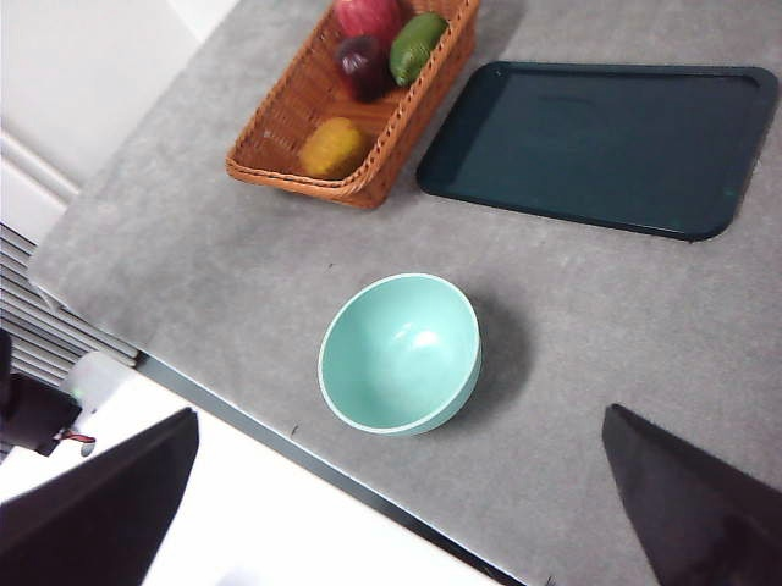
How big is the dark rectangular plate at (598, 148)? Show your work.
Physical size ~ 27.2 cm
Opposite edges: (451, 109), (756, 159)
Apparent size = sqrt((756 - 451)**2 + (159 - 109)**2) = 309 px
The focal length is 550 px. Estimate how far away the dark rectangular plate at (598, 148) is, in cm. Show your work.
Distance = focal length * physical size / apparent size = 550 * 27.2 / 309 = 48.4 cm
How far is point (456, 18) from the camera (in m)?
0.524
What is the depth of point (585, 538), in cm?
32.5
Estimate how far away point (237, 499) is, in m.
0.435
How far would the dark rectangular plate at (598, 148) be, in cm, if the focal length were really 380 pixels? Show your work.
Distance = focal length * physical size / apparent size = 380 * 27.2 / 309 = 33.4 cm
